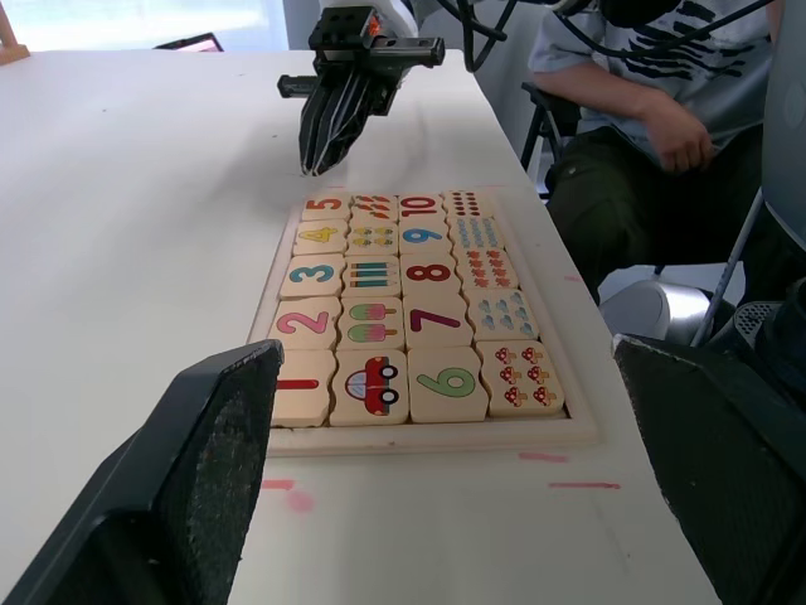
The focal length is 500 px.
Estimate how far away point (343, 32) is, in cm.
30.3
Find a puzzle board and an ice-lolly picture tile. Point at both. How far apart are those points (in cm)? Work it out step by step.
Puzzle board: at (446, 349), depth ≈ 20.1 cm
Ice-lolly picture tile: at (370, 383), depth ≈ 18.7 cm
Difference in the image plane ≈ 3.2 cm
Depth difference = 20.1 − 18.7 = 1.4 cm
Total distance = √(difference in the image plane² + depth difference²) = √(3.2² + 1.4²) = 3.5 cm
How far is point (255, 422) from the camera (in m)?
0.085
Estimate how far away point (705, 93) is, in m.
0.832
